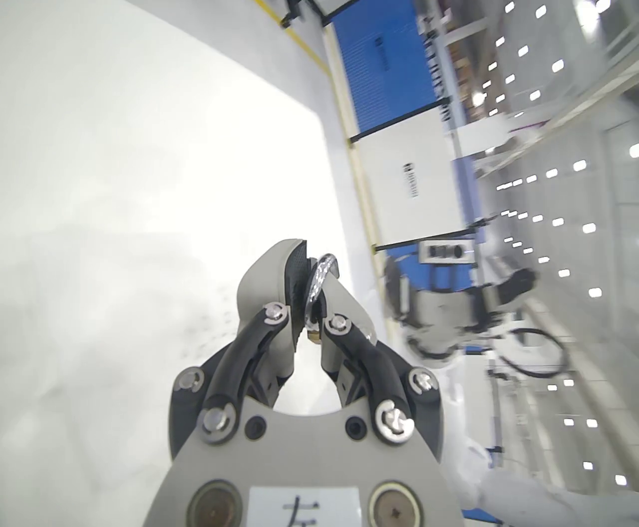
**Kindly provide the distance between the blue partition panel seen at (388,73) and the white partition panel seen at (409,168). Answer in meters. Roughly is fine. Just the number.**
1.04

